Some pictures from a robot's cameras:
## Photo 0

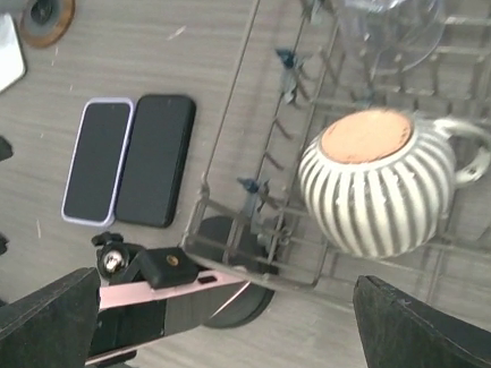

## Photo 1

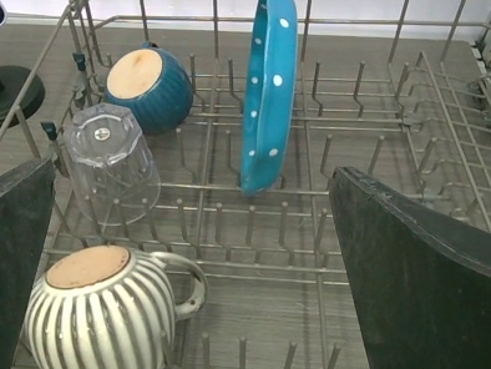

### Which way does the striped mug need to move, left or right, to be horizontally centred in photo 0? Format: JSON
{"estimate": "left"}

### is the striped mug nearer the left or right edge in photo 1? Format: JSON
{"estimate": "left"}

